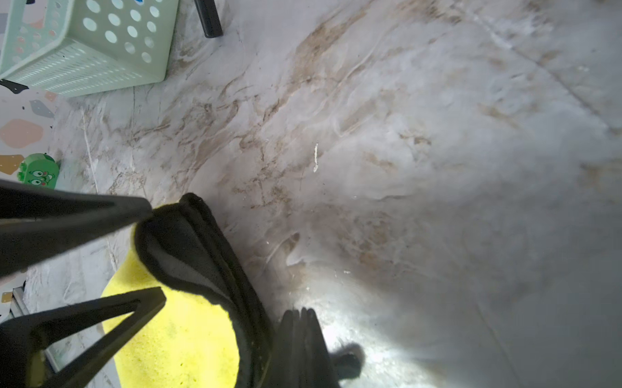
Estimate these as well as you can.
camera distance: the point at (365, 1) less than the point at (188, 171)?
Yes
what is distance between the point at (365, 1) and the point at (456, 75)
Use millimeters. Tell me briefly.
Around 72 millimeters.
Give me the depth of the point at (70, 294). Use millimeters. Tell me briefly.
About 321 millimeters.
Quick sanity check: the point at (509, 131) more than 60 millimeters out from the camera?
Yes
For this image, is the point at (284, 164) less than 80 millimeters away from the camera?
No
Judging from the image, how far is the point at (188, 171) from the point at (221, 206)? Use millimeters. Tell me briefly.
Around 56 millimeters.
